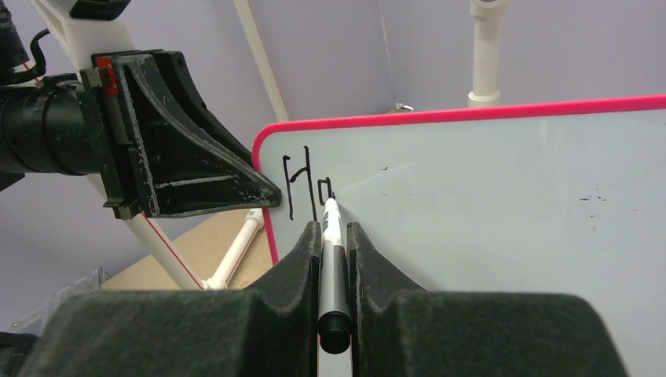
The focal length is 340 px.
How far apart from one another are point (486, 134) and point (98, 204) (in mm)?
634

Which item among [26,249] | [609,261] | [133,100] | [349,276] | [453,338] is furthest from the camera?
[26,249]

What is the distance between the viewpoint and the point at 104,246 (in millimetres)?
609

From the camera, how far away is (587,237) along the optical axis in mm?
167

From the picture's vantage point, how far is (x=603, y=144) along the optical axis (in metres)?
0.153

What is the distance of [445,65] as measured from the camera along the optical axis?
0.683 m

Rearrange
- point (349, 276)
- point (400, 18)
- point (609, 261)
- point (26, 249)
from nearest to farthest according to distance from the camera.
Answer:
point (349, 276) → point (609, 261) → point (26, 249) → point (400, 18)

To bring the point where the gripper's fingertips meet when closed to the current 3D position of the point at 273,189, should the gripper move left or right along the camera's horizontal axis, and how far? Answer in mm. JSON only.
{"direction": "left", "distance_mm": 43}

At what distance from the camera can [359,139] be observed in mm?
204

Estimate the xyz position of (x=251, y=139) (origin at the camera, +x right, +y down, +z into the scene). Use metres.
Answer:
(-0.177, -0.109, 0.688)

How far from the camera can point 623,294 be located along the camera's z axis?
0.164m

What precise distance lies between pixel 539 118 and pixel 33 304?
0.786 meters

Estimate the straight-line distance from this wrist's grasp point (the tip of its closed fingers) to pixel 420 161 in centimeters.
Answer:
7.8

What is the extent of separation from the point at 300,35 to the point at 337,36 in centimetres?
8.8

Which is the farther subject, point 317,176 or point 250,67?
point 250,67

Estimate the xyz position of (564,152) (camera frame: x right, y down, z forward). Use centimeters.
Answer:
(10.7, -1.9, 16.1)

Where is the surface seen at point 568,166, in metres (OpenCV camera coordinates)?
(0.110, -0.013, 0.162)

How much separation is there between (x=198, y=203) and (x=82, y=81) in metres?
0.093

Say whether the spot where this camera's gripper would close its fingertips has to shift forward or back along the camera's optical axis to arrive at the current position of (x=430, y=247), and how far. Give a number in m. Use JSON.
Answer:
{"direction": "forward", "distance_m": 0.057}

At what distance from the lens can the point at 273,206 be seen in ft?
0.797

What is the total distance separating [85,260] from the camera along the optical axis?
0.601m

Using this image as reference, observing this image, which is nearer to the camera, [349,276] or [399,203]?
[349,276]

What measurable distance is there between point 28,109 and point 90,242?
1.588 feet

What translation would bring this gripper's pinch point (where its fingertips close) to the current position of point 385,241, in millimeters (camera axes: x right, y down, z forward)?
(30, 4, 63)

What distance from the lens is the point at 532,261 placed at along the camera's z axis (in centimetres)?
18.1

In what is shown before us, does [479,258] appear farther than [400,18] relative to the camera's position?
No

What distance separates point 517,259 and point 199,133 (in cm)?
20.2
